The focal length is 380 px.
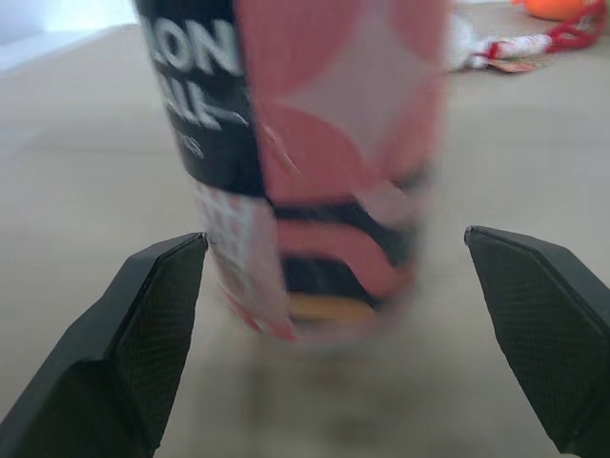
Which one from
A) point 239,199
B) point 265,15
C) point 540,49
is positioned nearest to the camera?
point 265,15

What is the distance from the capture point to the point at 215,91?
0.071m

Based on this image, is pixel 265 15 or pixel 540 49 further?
pixel 540 49

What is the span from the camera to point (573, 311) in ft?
0.206

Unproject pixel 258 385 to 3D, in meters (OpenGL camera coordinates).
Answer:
(-0.013, -0.041, -0.098)

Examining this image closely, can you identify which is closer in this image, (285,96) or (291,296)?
(285,96)

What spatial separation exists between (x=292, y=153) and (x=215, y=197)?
23 mm

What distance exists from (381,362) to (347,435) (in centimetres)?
2.1

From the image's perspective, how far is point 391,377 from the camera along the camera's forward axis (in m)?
0.096

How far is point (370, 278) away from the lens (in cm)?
9.6

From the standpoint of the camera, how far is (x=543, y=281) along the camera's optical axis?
69 millimetres

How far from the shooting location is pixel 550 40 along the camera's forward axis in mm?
326

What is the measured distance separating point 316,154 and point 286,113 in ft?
0.033

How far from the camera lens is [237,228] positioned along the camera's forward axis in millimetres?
89

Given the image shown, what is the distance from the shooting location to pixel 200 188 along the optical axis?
0.296 ft

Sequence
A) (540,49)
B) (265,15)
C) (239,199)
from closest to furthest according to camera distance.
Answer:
(265,15) → (239,199) → (540,49)

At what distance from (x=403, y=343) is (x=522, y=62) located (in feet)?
1.011

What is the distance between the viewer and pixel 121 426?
0.062 m

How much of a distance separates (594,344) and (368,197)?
47 millimetres

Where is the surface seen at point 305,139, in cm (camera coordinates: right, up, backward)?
(0.0, 1.8, -7.5)

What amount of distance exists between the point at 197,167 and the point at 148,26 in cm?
3.0

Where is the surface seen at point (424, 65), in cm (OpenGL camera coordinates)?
(2.3, 3.2, -7.2)

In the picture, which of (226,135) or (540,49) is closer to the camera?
(226,135)
